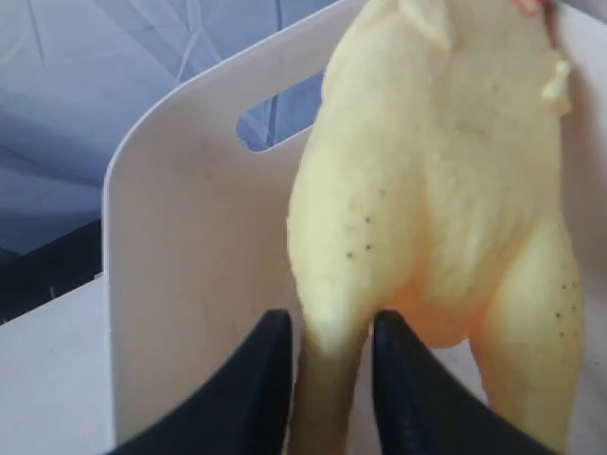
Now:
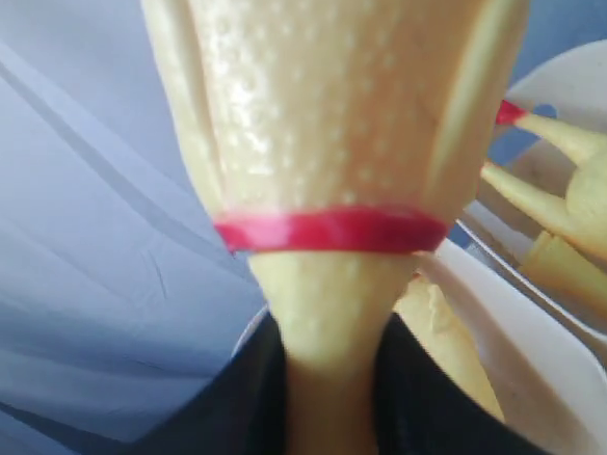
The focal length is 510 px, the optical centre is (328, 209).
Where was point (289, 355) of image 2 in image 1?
moved
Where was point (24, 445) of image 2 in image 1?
out of view
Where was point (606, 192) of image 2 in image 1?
out of view
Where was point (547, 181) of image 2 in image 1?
out of view
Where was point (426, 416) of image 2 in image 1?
on the gripper
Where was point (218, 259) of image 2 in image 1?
[130, 22]
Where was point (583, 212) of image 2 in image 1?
out of view
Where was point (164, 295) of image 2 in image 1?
[40, 57]
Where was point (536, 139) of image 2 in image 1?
out of view
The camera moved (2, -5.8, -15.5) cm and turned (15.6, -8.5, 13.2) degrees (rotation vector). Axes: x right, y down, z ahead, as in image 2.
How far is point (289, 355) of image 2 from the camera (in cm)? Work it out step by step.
Same point in image 1: it moved, so can't triangulate
Estimated depth ~ 10.2 cm
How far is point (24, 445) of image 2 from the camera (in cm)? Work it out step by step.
Same point in image 1: out of view, so can't triangulate
Estimated depth ~ 86.9 cm
